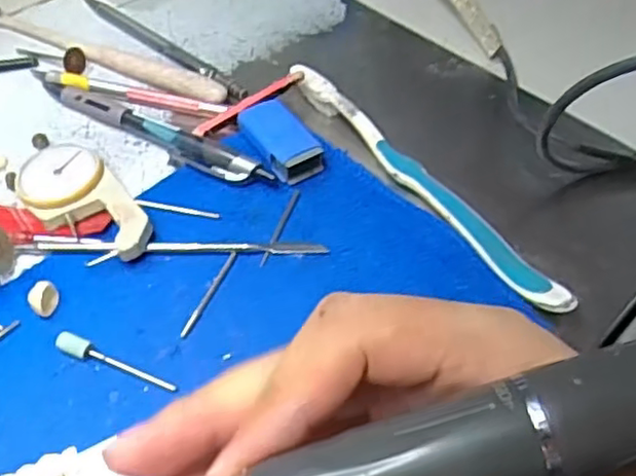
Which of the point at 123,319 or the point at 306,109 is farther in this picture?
the point at 306,109

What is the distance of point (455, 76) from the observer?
1.208 ft

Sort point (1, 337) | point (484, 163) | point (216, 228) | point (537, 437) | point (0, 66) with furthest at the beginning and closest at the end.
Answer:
1. point (0, 66)
2. point (484, 163)
3. point (216, 228)
4. point (1, 337)
5. point (537, 437)

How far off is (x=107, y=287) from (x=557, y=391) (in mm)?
193

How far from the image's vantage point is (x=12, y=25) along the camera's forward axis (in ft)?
1.288

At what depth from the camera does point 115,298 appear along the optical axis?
274 millimetres

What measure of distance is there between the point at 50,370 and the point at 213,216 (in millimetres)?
92

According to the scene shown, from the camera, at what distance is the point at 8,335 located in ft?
0.859

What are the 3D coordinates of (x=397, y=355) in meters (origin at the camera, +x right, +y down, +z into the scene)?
(0.018, 0.027, 0.155)

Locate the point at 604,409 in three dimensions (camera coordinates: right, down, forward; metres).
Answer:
(0.058, 0.035, 0.137)

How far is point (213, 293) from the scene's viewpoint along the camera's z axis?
0.275 metres

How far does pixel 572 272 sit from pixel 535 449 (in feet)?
0.528

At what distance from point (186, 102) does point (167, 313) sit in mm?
125

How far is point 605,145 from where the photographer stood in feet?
1.079

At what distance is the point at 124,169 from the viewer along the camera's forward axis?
0.322m

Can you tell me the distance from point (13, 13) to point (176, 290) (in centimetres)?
23.2

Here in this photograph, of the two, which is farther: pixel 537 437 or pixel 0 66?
pixel 0 66

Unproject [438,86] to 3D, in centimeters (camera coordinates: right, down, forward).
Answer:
(6.5, -8.2, 36.3)

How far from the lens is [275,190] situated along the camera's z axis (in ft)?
1.014

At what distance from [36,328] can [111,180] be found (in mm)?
73

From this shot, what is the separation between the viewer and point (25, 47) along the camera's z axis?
0.380m

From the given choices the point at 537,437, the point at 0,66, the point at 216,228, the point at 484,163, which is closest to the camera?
the point at 537,437

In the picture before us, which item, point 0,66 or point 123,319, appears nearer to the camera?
point 123,319
